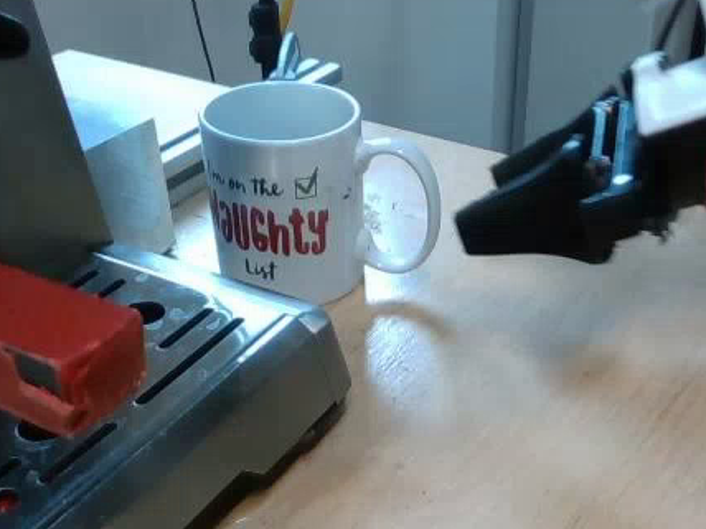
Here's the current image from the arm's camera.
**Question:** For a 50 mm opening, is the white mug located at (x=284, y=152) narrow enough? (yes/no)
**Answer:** no

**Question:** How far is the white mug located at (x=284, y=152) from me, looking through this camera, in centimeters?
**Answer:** 46.9 cm

